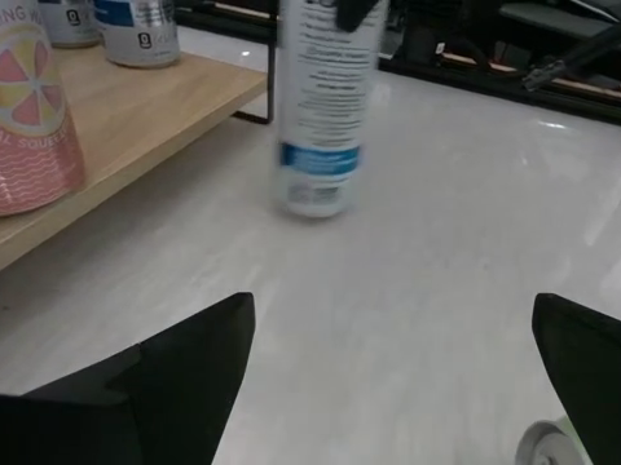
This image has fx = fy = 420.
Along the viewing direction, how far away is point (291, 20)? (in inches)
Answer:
9in
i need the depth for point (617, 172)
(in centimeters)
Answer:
39cm
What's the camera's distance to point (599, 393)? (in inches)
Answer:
3in
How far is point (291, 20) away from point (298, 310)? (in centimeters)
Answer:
15cm
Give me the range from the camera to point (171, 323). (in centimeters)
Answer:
21cm
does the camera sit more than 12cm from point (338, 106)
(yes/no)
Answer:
yes
